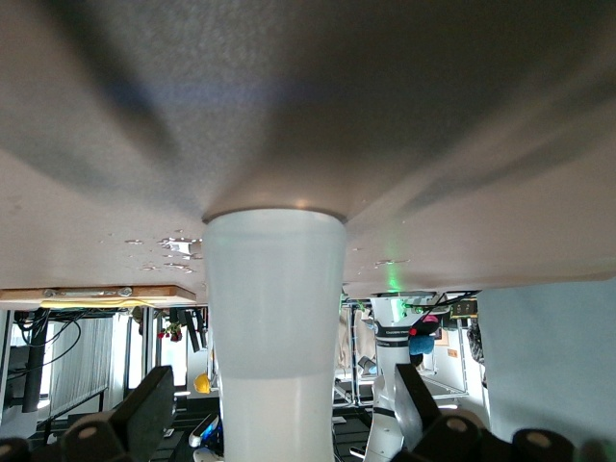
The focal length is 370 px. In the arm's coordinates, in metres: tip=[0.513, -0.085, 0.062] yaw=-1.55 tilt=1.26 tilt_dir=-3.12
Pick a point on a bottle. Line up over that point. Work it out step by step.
Bottle: at (275, 318)
Where the gripper would land: (284, 220)
Error right in the picture ≈ -0.004 m
Error up in the picture ≈ 0.014 m (measured parallel to the ground, though from here the point appears below the landing spot)
Picture right, in the arm's axes = (cos(yaw), sin(yaw)) = (cos(-1.55), sin(-1.55)) = (0.021, -1.000)
Picture up, in the arm's axes = (-sin(yaw), cos(yaw)) = (1.000, 0.021)
Move = error right × picture right + error up × picture up = -0.004 × (0.021, -1.000) + 0.014 × (1.000, 0.021) = (0.014, 0.004) m
New position = tip + move = (0.513, -0.085) + (0.014, 0.004) = (0.527, -0.081) m
Distance to move = √(0.014² + 0.004²) = 0.015 m
Already lined up (within 0.02 m)? 0.015 < 0.02, so yes
